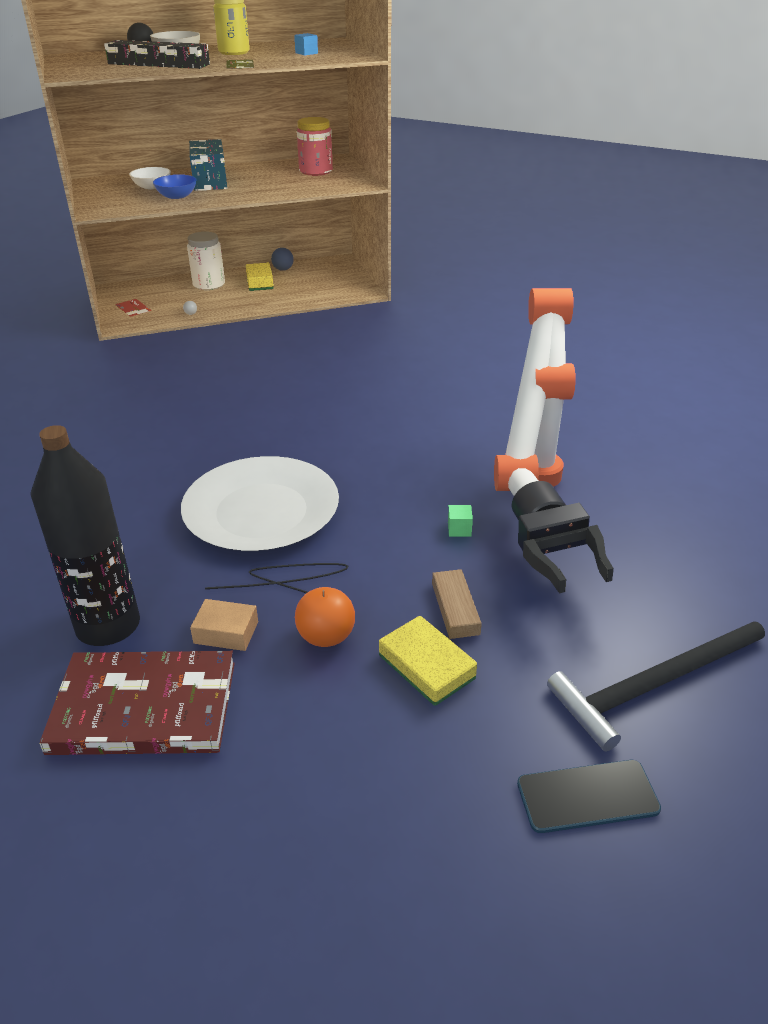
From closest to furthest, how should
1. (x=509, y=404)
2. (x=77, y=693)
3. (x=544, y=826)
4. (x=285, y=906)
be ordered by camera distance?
(x=285, y=906), (x=544, y=826), (x=77, y=693), (x=509, y=404)

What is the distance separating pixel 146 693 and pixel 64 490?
0.876 ft

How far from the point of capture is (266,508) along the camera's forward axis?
1.369 metres

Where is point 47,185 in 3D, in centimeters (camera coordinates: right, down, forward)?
(-110.5, -107.2, 277.0)

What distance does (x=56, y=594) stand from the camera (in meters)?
1.216

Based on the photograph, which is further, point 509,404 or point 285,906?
point 509,404

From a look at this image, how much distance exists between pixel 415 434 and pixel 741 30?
7.274 feet

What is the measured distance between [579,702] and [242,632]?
0.438 meters

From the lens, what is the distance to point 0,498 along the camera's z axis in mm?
1401

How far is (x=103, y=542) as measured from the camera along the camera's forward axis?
1048mm

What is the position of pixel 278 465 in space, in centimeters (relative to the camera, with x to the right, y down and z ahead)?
(-18.0, -8.0, 144.3)

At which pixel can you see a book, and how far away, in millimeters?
(140, 703), 1028 millimeters

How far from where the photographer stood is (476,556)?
1.278m

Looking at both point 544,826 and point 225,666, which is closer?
point 544,826

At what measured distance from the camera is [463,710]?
1.046 m

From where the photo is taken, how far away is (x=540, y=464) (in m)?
1.400

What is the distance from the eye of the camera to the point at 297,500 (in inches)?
54.57

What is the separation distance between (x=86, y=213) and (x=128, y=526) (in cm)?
78.8
